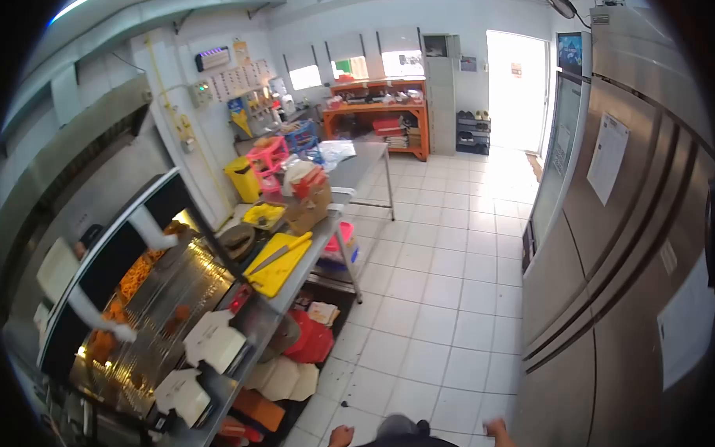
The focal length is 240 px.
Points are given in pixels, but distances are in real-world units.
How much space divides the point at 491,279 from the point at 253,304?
1809 millimetres

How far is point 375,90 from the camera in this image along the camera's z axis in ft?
10.81

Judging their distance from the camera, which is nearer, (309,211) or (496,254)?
(309,211)

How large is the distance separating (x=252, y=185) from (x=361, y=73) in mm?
3860

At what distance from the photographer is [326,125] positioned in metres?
3.79

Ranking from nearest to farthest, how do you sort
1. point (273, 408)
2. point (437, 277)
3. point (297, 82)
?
point (273, 408)
point (437, 277)
point (297, 82)

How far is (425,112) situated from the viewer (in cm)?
295.9

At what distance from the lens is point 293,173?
146.0cm

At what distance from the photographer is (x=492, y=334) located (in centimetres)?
139.8

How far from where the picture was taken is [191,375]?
0.61m

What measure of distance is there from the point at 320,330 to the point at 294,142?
4.354ft

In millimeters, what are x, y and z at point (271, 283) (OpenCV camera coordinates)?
(-391, 272, 1022)

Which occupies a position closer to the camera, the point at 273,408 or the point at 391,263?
the point at 273,408

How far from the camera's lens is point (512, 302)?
5.085 feet

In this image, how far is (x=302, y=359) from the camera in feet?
3.96

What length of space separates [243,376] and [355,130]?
3.58 metres

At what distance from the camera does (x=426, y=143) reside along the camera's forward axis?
126.97 inches

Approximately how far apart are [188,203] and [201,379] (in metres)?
2.84

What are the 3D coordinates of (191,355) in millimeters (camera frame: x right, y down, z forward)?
(-637, 499, 650)

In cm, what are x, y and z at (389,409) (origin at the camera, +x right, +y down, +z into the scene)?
(21.0, 117.8, 117.8)

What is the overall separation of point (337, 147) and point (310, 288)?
46.22 inches

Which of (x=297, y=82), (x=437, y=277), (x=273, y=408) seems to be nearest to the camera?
(x=273, y=408)
